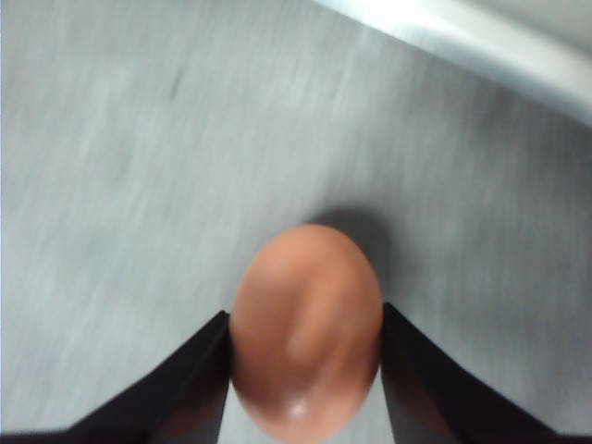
camera-to-point (x=415, y=66) distance (mm): 136
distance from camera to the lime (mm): can't see any lime
camera-to-point (x=323, y=354) distance (mm): 93
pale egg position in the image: no pale egg visible
egg position in the image: (x=305, y=324)
